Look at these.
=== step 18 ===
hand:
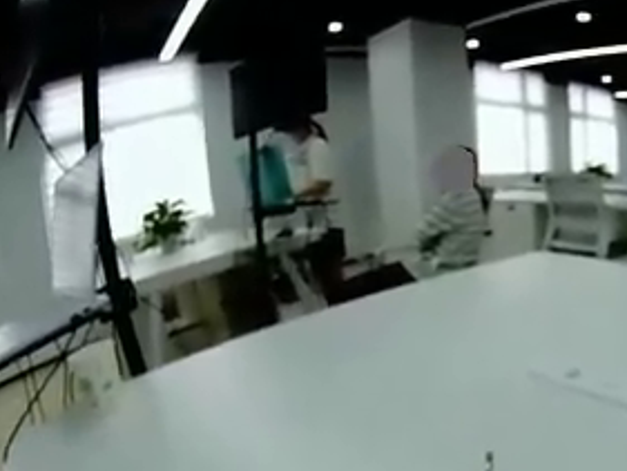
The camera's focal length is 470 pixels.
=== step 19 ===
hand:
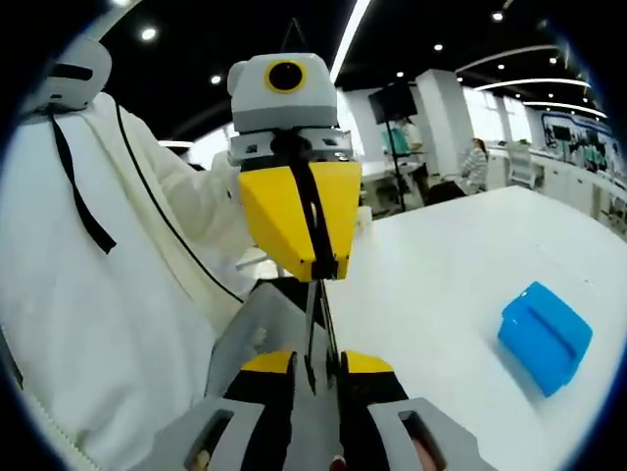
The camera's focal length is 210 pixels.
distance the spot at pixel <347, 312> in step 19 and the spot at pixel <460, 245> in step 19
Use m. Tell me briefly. Roughly 0.36 m in a straight line.
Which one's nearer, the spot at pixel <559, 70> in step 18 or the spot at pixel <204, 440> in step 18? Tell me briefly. The spot at pixel <204, 440> in step 18.
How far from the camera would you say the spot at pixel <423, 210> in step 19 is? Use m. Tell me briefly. Estimated at 0.72 m.
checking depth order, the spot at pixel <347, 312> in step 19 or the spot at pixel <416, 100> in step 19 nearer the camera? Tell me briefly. Should be the spot at pixel <347, 312> in step 19.
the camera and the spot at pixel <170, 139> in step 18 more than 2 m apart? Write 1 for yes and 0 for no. 1
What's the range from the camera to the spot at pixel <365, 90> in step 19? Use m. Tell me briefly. Close to 3.47 m.
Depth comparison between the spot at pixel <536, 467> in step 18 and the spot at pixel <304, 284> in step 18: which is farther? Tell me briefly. That's the spot at pixel <304, 284> in step 18.
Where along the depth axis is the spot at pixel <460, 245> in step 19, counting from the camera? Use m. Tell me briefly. That's 0.45 m.
